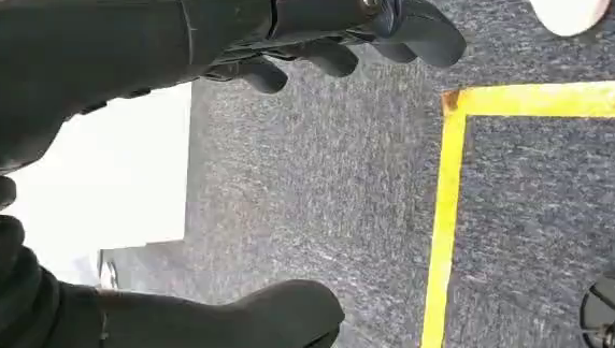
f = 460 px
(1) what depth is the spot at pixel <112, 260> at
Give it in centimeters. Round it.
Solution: ~277 cm
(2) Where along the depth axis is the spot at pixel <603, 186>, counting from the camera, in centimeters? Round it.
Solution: ~61 cm
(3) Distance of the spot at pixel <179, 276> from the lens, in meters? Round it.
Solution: ~1.96 m
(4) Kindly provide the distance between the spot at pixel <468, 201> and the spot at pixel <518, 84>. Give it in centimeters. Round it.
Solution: ~22 cm
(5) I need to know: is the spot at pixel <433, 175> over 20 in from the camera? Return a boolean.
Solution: true
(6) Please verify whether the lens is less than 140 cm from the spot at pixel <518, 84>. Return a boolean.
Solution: true
